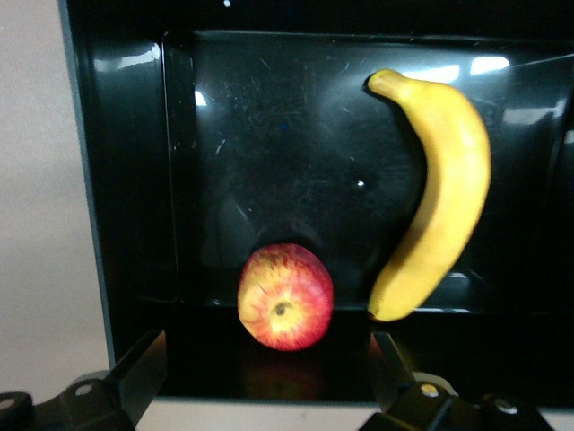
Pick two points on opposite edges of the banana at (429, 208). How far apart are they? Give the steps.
True size: about 15.5 cm
Edges: (429, 82), (429, 295)
Size in pixels = 295 - 82 = 213 px
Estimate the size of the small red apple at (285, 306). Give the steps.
True size: about 7.6 cm
Edges: (285, 243), (285, 350)
Size in pixels = 350 - 243 = 107 px
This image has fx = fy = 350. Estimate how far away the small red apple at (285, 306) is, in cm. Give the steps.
Depth = focal length * true size / size in pixels = 350 * 7.6 / 107 = 24.9 cm
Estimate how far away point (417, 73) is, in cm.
25.2
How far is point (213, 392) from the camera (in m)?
0.22
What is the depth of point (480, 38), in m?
0.24
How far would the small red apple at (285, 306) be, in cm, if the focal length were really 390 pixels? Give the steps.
Depth = focal length * true size / size in pixels = 390 * 7.6 / 107 = 27.7 cm
